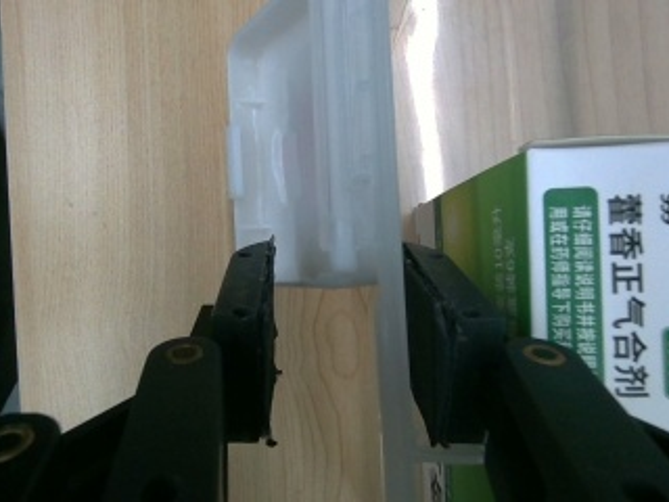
Not the pixel distance, the real one: how far is the surface at (13, 44) from the surface at (475, 406) (millimeters)?
210 millimeters
How far is it from the surface at (72, 300) over to the surface at (500, 63) (millimeters)?
188 millimeters
what depth is the surface at (500, 63) at
I need it in millimeters.
176 millimeters
Determine whether the surface at (425, 339) is positioned farther from the camera than the surface at (609, 70). Reply YES or NO.
NO
Determine the additional camera distance of the surface at (13, 44) over the surface at (475, 406). I need it in millimeters.
96 millimeters
